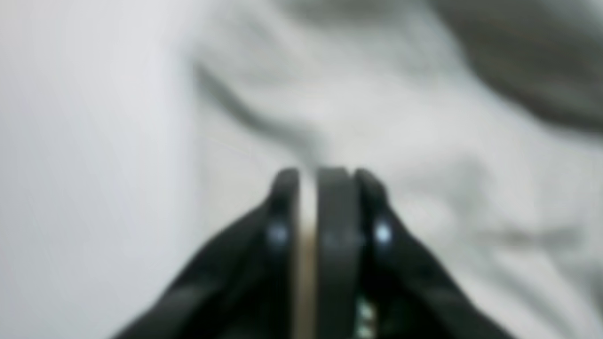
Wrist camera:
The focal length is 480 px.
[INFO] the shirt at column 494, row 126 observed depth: 16.3 cm
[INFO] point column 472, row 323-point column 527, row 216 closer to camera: point column 472, row 323
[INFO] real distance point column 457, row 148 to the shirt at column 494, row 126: 1.5 cm
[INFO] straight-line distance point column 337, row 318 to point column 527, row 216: 9.3 cm
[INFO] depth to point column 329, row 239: 9.7 cm
